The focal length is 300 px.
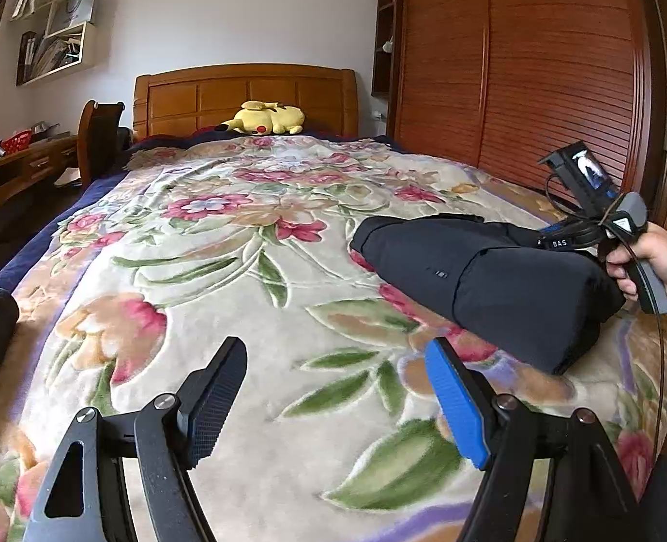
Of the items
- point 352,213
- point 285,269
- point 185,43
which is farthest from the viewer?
point 185,43

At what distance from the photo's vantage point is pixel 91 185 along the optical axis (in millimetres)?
808

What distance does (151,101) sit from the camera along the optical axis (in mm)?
1302

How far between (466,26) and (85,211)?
1.599 m

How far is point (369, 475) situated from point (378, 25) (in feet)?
7.770

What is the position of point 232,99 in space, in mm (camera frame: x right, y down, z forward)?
(-596, -1007, 1481)

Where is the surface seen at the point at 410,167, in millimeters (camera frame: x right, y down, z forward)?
(272, -367, 995)

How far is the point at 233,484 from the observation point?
0.490 ft

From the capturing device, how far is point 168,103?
1348 millimetres

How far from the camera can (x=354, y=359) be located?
26.0cm

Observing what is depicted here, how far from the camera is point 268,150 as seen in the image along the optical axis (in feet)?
4.353

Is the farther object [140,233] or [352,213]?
[352,213]

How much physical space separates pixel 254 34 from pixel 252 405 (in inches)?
79.23

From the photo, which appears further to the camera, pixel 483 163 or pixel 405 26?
pixel 405 26

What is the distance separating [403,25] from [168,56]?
1420 mm

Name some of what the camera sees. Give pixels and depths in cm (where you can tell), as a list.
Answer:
- yellow plush toy [265,118]: 142.5 cm
- wooden headboard [246,96]: 150.7 cm
- folded black garment [483,275]
- floral bedspread [227,251]: 42.6 cm
- wooden wardrobe [527,62]: 71.5 cm

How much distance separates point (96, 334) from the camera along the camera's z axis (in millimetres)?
244

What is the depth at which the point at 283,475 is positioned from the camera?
16.0 cm
